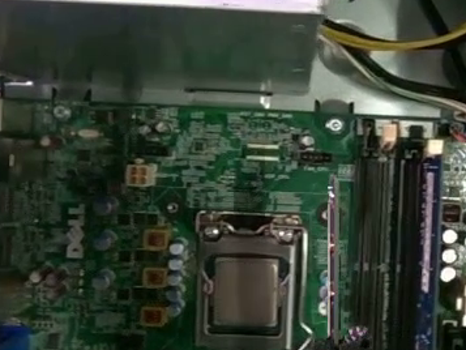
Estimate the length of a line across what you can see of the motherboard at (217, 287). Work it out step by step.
True size ≈ 19.9 cm
Edge pixels: (10, 281), (438, 295)
Size in pixels = √((438 − 10)² + (295 − 281)²) = 428 px
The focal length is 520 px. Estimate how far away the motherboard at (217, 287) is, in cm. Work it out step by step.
Depth = focal length × true size ÷ size in pixels = 520 × 19.9 ÷ 428 = 24.2 cm
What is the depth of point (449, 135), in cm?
25.0
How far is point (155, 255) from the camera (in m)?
0.249
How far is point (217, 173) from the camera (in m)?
0.251
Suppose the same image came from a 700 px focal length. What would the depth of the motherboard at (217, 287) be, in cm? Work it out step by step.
Depth = focal length × true size ÷ size in pixels = 700 × 19.9 ÷ 428 = 32.5 cm
